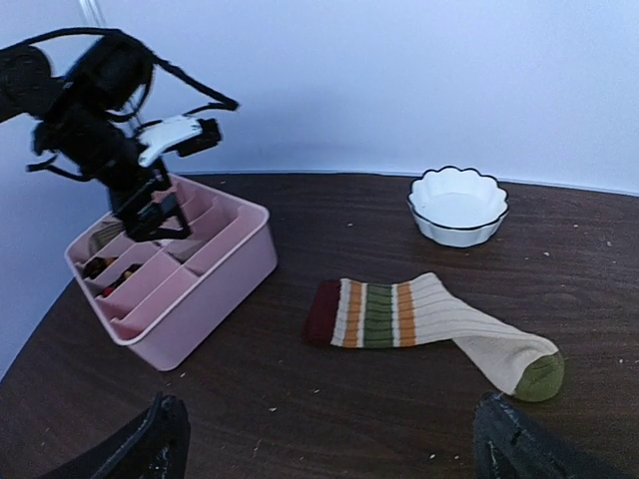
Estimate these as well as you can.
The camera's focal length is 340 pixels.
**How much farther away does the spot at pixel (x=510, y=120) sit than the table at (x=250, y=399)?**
~14.0 centimetres

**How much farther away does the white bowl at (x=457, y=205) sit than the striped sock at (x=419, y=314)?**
~11.8 centimetres

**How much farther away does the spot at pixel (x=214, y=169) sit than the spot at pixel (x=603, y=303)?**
~42.8 centimetres

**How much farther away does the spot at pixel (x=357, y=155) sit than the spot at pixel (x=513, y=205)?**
~13.5 centimetres

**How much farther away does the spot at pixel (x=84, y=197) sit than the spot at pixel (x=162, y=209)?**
~27.6 centimetres

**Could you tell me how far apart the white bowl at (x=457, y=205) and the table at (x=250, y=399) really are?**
~37.4 centimetres

